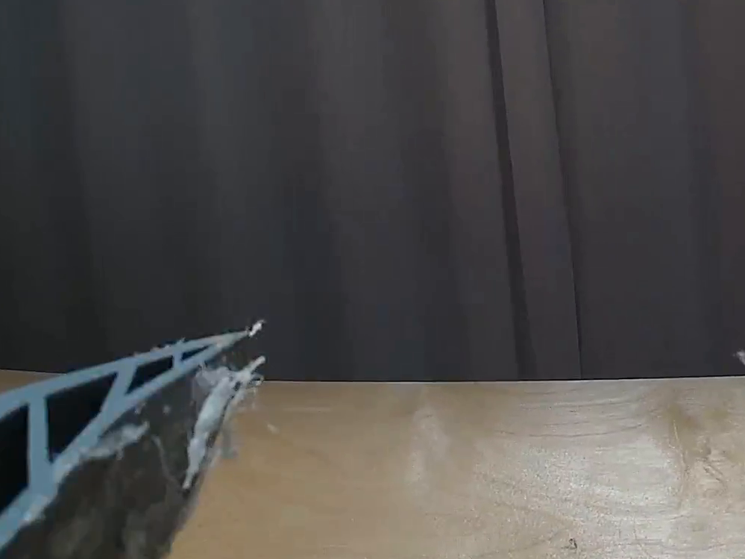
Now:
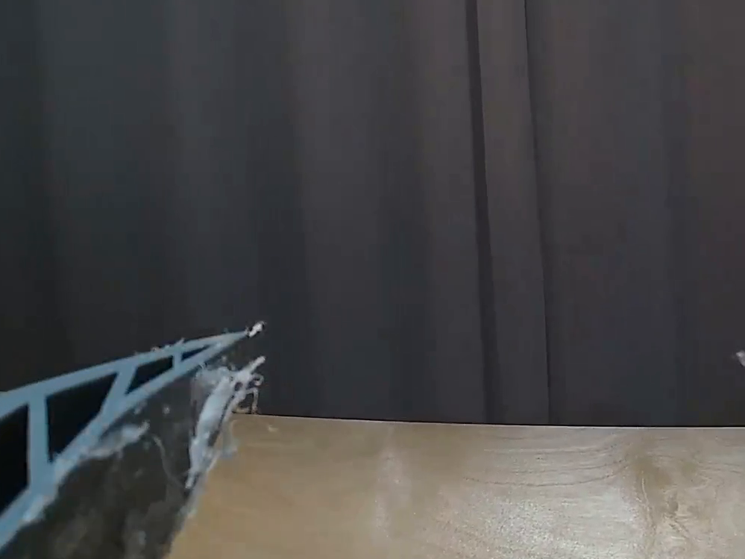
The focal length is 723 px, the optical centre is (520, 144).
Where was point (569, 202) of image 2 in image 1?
[592, 168]
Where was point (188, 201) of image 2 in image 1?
[217, 183]
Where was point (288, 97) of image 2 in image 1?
[310, 76]
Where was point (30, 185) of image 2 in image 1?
[62, 175]
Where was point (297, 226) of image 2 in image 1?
[325, 203]
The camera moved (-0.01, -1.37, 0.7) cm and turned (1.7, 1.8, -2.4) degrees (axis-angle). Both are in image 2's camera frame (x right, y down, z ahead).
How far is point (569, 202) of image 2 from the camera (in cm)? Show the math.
Match in image 1: (592, 168)
Lens distortion: small
With the camera's turn undone = (592, 168) rotated by (-1.7, -1.8, 2.4) degrees = (568, 192)
Parallax in y = 192 − 202 = -10 px
Pixels from centre = 192 − 144 = 48 px
Depth = (focal length × move down − pixels from centre × move ahead) ÷ parallax = (723 × (-1.37) − 48 × 0.7) ÷ (-10) = (-990.51 − 33.6) ÷ (-10) = -1024.11 ÷ (-10) = 102.4 cm
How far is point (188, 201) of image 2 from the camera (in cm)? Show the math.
Match in image 1: (217, 183)
Lens distortion: too large to triangulate
Estimated depth ≈ 108.0 cm
